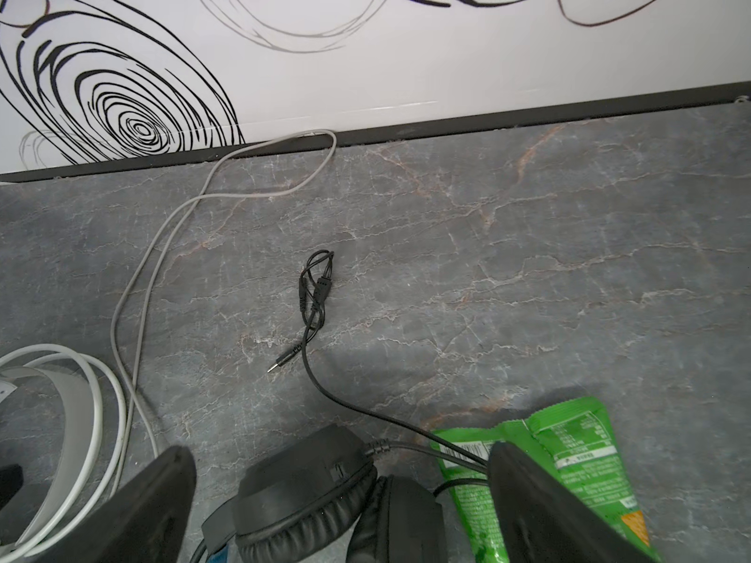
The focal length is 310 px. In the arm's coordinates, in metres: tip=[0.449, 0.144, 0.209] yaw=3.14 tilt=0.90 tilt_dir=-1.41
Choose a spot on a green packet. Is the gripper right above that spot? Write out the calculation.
Green packet: pixel (567, 438)
Where the gripper would land: (381, 439)
Gap right in the picture ≈ 0.132 m
Gap up in the picture ≈ 0.000 m
Picture right, in the arm's axes = (cos(yaw), sin(yaw)) = (cos(3.14), sin(3.14)) = (-1.000, 0.002)
Picture up, in the arm's axes = (-sin(yaw), cos(yaw)) = (-0.002, -1.000)
Move = gap right × picture right + gap up × picture up = 0.132 × (-1.000, 0.002) + 0.000 × (-0.002, -1.000) = (-0.132, 0.000) m
Goal = tip + move = (0.449, 0.144) + (-0.132, 0.000) = (0.317, 0.144) m
Distance to move = √((-0.132)² + 0.000²) = 0.132 m
Lined up (within 0.02 m)? 0.132 ≥ 0.02, so no
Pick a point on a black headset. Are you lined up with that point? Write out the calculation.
Black headset: pixel (317, 485)
Where the gripper would land: (381, 439)
Gap right in the picture ≈ -0.033 m
Gap up in the picture ≈ -0.021 m
Picture right, in the arm's axes = (cos(yaw), sin(yaw)) = (cos(3.14), sin(3.14)) = (-1.000, 0.002)
Picture up, in the arm's axes = (-sin(yaw), cos(yaw)) = (-0.002, -1.000)
Move = gap right × picture right + gap up × picture up = -0.033 × (-1.000, 0.002) + (-0.021) × (-0.002, -1.000) = (0.033, 0.021) m
Goal = tip + move = (0.449, 0.144) + (0.033, 0.021) = (0.482, 0.165) m
Distance to move = √(0.033² + 0.021²) = 0.039 m
Lined up (within 0.02 m)? 0.039 ≥ 0.02, so no
